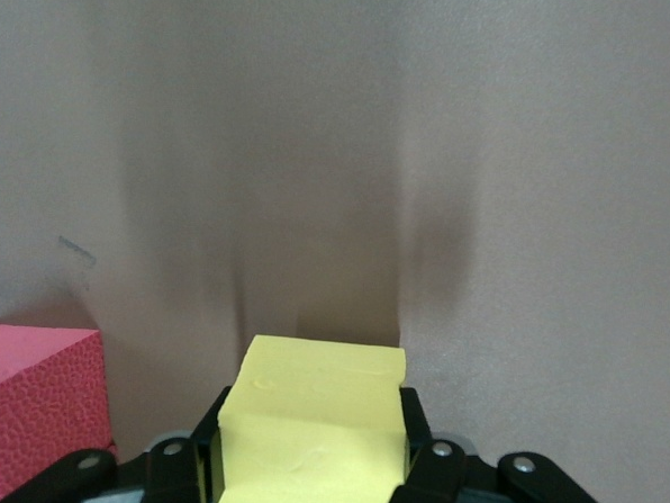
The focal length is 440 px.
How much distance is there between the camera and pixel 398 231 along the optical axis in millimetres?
179

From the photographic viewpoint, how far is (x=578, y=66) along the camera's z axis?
160mm

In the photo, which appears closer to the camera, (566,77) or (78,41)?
(566,77)

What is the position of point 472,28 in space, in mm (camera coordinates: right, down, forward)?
(52, -83, 162)

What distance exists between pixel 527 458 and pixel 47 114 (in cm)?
22.1

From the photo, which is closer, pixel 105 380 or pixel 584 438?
pixel 584 438

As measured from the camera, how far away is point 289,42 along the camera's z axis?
172mm

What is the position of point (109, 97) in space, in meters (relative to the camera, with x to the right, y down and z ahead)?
(-0.094, -0.065, 0.185)

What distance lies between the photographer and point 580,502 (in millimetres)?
91

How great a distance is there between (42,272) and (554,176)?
0.750 ft

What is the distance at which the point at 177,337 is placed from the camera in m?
0.20

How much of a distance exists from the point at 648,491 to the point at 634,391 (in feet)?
0.16

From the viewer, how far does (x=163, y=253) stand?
0.639 ft

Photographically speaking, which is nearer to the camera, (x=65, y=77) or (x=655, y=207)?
(x=655, y=207)

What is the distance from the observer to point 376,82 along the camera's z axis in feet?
0.56

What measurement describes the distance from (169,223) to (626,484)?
0.23m

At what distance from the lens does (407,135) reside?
172mm

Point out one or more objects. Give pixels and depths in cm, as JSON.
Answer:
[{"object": "red block", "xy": [39, 407], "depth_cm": 17.3}, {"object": "yellow block", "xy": [309, 430], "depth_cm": 12.5}]
